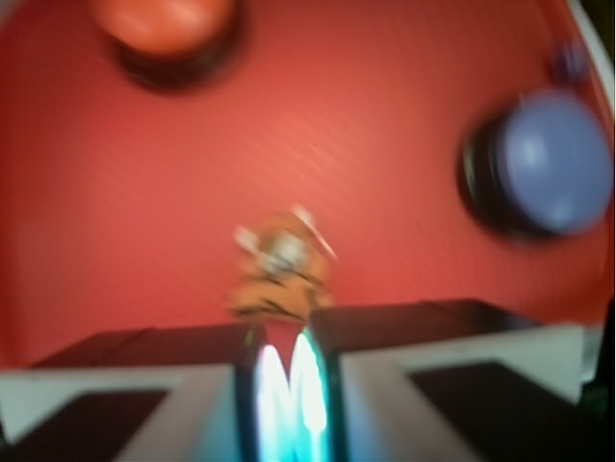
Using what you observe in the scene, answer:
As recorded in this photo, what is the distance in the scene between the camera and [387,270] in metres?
0.19

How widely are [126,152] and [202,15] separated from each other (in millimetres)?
87

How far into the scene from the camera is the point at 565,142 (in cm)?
15.4

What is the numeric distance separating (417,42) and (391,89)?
0.118 ft

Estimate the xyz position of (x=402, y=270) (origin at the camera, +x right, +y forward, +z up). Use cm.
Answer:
(6.5, 18.6, -2.1)

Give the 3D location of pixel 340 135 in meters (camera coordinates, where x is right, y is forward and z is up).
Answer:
(0.028, 0.187, 0.059)

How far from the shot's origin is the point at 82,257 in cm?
18.1

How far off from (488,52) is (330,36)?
0.10 meters

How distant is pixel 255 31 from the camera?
18.7cm

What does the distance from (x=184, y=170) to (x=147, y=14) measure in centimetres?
8.4

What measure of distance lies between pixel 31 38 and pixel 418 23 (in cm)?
25.0

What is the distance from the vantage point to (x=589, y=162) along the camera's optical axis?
0.508ft

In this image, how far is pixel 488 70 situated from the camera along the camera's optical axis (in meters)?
0.19

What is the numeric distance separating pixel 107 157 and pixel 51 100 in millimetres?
54

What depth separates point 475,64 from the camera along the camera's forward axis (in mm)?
191

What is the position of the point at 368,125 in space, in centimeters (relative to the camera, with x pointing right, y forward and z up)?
(4.5, 18.8, 6.6)

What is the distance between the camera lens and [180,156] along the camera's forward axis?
18.4 cm

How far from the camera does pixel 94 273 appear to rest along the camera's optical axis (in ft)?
0.59
